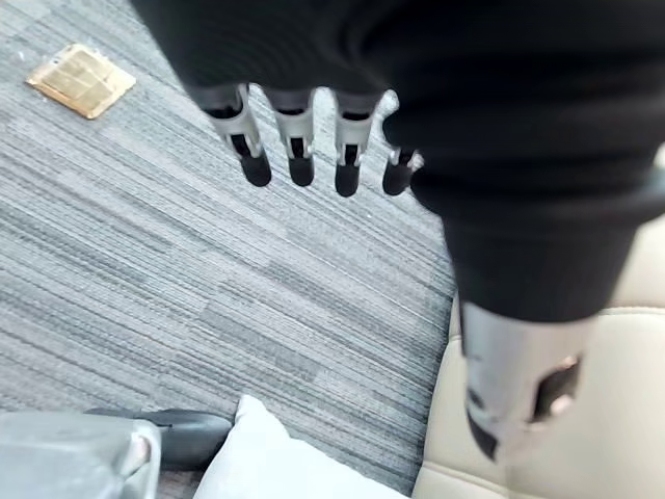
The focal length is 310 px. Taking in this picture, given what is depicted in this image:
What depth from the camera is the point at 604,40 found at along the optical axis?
3.7cm

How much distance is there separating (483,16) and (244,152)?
0.13 metres

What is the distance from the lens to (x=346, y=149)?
160 millimetres

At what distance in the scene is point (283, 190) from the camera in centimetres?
60.9

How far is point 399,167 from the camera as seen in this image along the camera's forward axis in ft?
0.49

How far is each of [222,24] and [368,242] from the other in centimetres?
63.1

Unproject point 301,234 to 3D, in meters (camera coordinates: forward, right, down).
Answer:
(0.607, -0.076, -0.048)

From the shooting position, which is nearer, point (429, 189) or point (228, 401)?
point (429, 189)

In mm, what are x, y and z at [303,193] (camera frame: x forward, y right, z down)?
(632, -75, -131)

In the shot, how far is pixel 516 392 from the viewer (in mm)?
75

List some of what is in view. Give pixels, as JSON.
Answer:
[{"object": "cushion", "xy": [275, 469]}, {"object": "brass floor plate", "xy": [82, 79]}]

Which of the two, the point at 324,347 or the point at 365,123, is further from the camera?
the point at 324,347

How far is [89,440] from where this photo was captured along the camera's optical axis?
0.763 feet

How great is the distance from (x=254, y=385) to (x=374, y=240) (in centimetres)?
37.7

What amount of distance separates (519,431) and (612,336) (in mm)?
263

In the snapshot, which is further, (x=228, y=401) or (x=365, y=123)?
(x=228, y=401)

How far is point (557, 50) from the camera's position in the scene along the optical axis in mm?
40

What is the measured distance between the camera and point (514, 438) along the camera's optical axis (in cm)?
8.6
